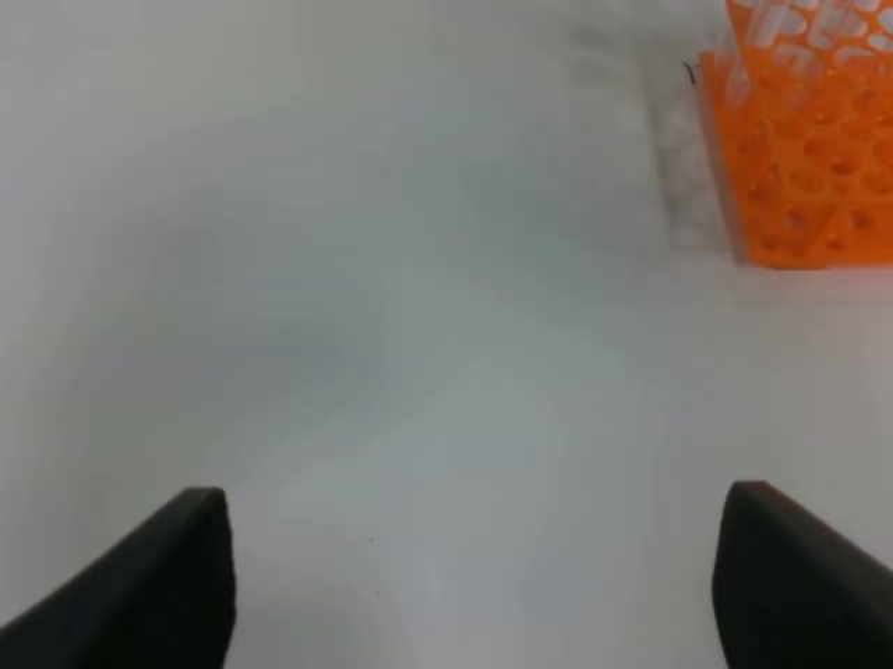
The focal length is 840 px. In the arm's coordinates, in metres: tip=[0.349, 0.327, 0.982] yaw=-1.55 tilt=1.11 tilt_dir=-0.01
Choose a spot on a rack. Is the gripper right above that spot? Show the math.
Rack: pixel (803, 155)
Where the gripper would land: below the picture
Gap right in the picture ≈ 0.188 m
Gap up in the picture ≈ 0.302 m
Picture right, in the arm's axes = (cos(yaw), sin(yaw)) = (cos(-1.55), sin(-1.55)) = (0.021, -1.000)
Picture up, in the arm's axes = (-sin(yaw), cos(yaw)) = (1.000, 0.021)
Move = gap right × picture right + gap up × picture up = 0.188 × (0.021, -1.000) + 0.302 × (1.000, 0.021) = (0.306, -0.182) m
Goal = tip + move = (0.349, 0.327) + (0.306, -0.182) = (0.655, 0.145) m
Length of the move = √(0.306² + (-0.182)²) = 0.356 m
Lined up (within 0.02 m)? 0.356 ≥ 0.02, so no
